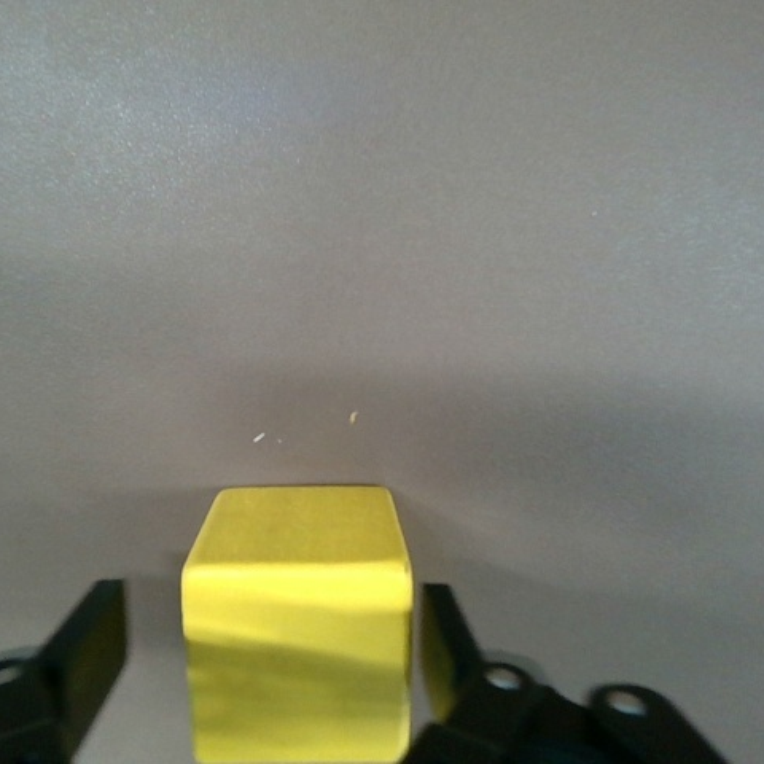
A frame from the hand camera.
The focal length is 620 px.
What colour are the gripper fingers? Black
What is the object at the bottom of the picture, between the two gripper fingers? A yellow block
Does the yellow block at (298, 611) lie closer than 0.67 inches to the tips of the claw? no
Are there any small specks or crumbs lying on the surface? Yes, a few tiny specks are lying on the surface.
